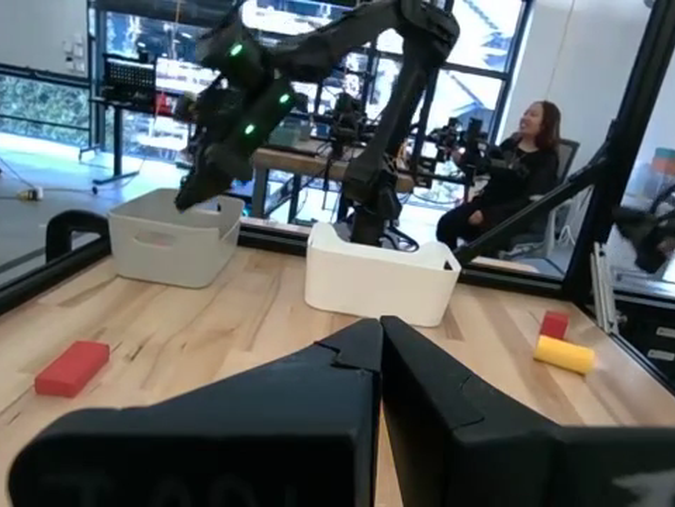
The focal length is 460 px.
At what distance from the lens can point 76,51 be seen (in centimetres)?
440.1

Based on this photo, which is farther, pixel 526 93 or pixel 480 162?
pixel 526 93

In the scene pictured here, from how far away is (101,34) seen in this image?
432.5 centimetres

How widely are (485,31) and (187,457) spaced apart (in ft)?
16.179

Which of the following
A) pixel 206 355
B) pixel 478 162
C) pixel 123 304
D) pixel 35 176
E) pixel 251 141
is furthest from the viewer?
pixel 35 176

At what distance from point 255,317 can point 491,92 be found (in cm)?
446.4

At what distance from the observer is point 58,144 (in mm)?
4645

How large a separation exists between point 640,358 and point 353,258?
40.8 centimetres

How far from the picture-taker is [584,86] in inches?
164.07

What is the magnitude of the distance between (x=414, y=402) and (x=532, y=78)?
15.945 ft

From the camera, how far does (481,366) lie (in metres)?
0.520

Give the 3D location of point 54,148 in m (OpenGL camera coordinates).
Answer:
(-2.931, 1.083, -4.661)

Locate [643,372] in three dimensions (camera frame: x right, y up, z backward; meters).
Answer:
(0.387, -0.150, -0.571)

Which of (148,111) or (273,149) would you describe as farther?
(148,111)

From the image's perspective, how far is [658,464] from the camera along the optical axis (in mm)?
35

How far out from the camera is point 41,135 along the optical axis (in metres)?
4.636

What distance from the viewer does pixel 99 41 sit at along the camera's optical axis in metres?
4.328
